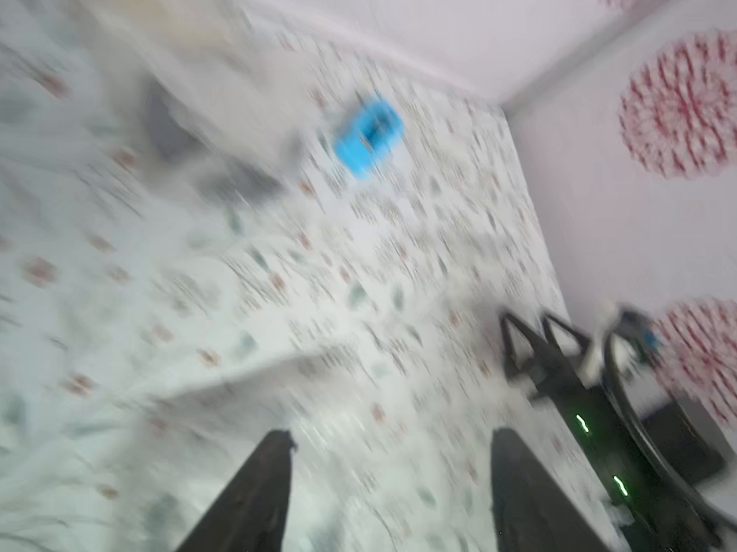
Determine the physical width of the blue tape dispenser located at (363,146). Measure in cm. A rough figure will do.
Approx. 6 centimeters
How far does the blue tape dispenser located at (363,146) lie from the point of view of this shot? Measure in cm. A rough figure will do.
Approx. 47 centimeters
